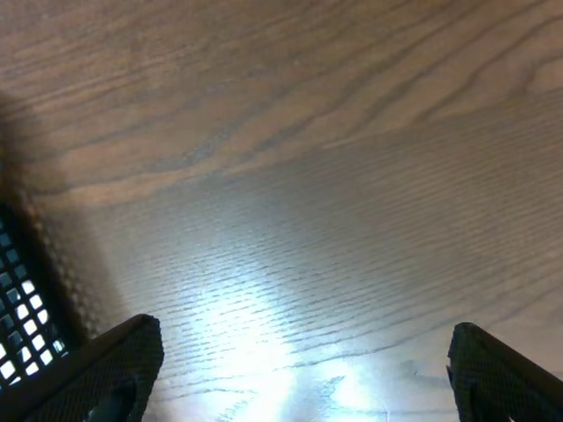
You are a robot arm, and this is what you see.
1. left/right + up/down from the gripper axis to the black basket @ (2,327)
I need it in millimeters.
189 left; 95 down
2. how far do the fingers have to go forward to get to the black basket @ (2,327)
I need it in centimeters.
11.1
